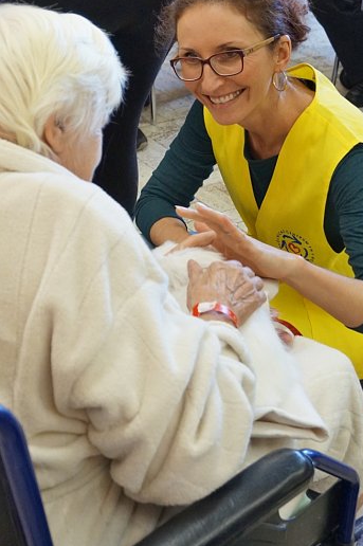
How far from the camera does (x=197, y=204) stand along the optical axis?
5.62ft

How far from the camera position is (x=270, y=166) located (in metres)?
1.96

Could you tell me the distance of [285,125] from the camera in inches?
74.6

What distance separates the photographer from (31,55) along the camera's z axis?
1.16m

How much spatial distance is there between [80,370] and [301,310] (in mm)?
958

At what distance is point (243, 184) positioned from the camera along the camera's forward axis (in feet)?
6.72

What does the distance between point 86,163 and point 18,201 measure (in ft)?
0.86

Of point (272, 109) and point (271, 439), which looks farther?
point (272, 109)

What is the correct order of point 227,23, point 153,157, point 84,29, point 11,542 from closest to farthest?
point 11,542 < point 84,29 < point 227,23 < point 153,157

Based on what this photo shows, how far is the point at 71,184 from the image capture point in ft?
3.59

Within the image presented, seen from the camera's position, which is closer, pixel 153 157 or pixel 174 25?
pixel 174 25

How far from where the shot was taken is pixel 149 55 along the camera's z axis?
93.7 inches

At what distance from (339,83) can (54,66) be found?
346 cm

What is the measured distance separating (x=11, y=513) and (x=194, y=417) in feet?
0.85

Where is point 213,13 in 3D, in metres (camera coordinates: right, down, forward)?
(0.06, -0.51, 1.77)

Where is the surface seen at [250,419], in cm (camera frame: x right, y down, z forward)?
(9, 20, 120)

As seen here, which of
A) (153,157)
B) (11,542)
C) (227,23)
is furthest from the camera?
(153,157)

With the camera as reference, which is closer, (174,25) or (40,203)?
(40,203)

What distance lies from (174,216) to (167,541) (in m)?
1.12

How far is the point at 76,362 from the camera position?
106 centimetres

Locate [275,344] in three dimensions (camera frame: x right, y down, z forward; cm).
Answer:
(16, 12, 150)

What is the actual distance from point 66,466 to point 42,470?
0.03m

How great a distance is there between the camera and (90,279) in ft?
3.52
